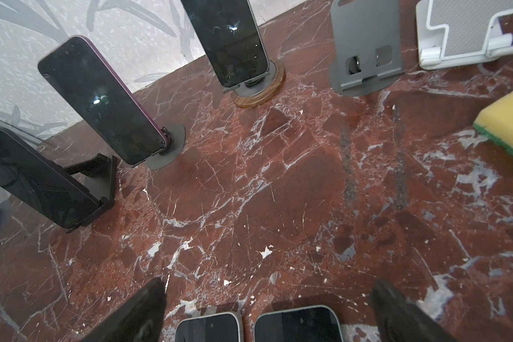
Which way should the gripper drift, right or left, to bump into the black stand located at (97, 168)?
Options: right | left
left
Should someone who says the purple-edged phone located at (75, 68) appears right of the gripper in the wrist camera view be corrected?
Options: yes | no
yes
